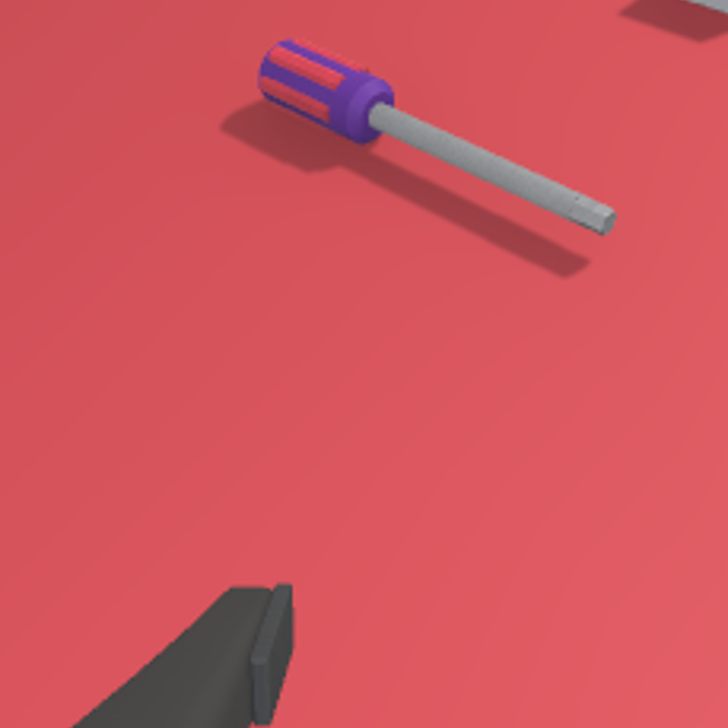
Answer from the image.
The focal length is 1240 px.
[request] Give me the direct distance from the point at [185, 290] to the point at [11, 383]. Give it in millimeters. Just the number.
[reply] 49
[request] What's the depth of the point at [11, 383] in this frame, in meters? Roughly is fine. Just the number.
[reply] 0.31
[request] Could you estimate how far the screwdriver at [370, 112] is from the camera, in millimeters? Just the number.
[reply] 354
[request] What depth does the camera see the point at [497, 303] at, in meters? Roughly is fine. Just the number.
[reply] 0.31
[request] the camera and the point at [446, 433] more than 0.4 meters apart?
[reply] no
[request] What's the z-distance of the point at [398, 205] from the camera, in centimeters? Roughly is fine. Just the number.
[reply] 34
